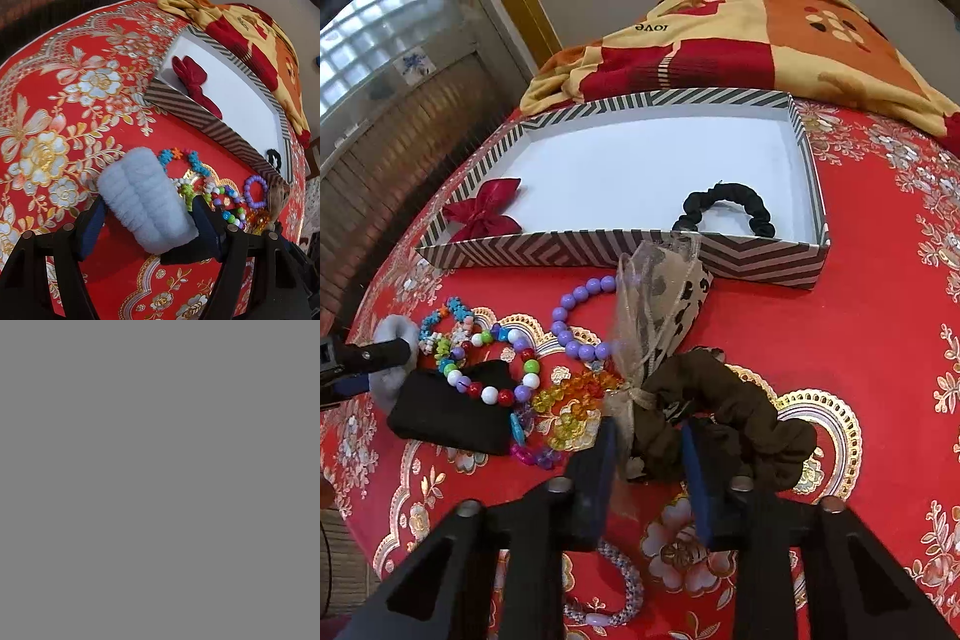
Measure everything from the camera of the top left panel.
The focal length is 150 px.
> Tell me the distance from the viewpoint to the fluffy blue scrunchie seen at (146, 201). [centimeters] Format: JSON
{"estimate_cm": 9.6}
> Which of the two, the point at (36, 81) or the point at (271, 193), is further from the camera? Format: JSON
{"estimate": "point at (271, 193)"}
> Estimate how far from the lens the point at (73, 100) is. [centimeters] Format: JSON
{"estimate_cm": 13.0}
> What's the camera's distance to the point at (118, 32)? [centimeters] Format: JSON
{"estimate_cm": 17.9}
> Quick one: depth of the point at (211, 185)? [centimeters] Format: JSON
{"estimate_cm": 15.7}
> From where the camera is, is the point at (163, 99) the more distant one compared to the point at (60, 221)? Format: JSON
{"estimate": true}
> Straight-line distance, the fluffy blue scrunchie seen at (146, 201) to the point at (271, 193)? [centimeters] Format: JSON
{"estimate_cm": 21.2}
